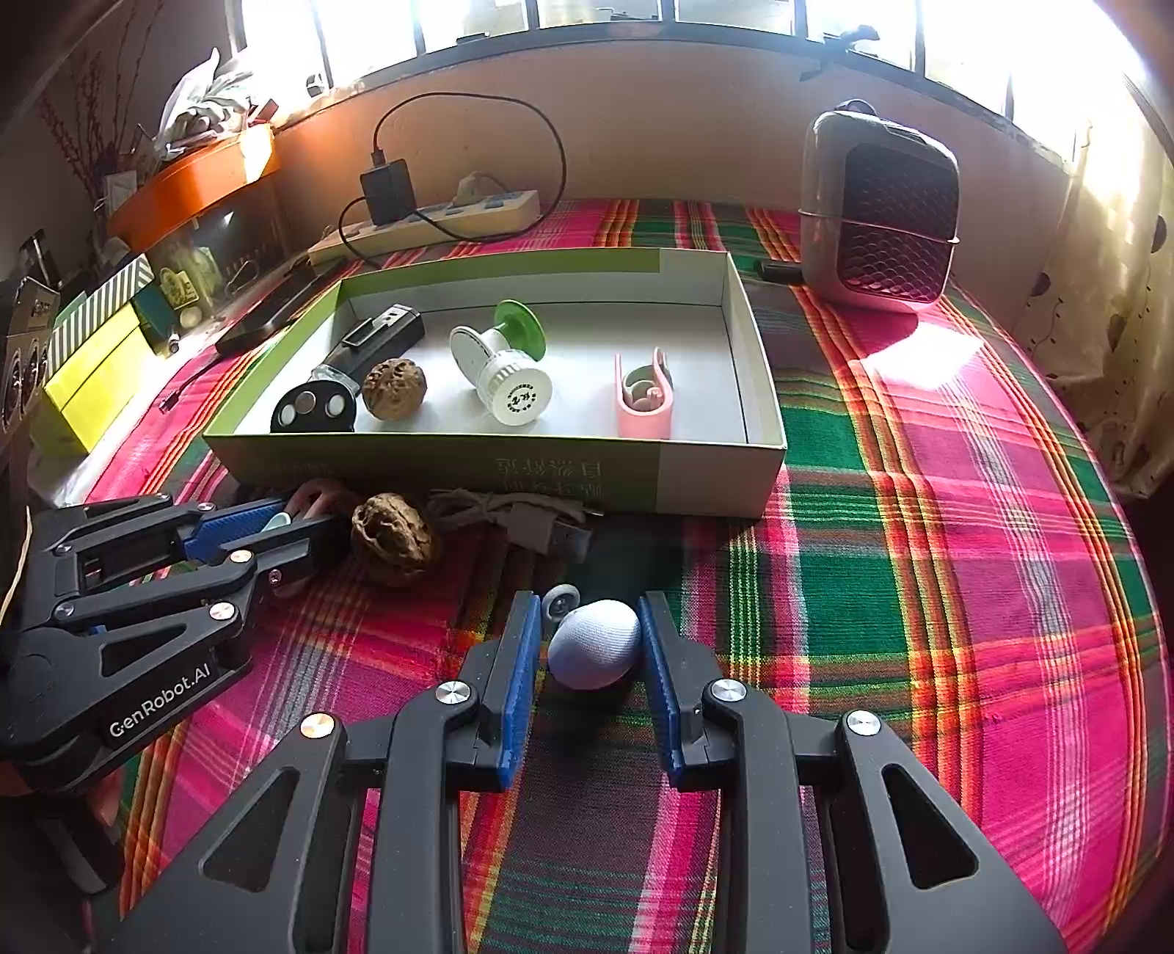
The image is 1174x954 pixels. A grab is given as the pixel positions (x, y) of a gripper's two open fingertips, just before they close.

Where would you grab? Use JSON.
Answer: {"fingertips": [[454, 399], [569, 352]]}

